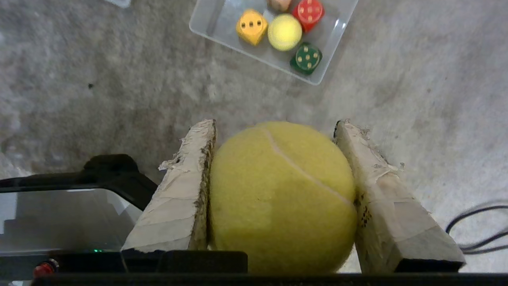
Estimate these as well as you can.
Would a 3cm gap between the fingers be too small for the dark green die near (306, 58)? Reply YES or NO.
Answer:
YES.
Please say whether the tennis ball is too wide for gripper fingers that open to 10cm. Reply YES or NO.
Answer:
NO.
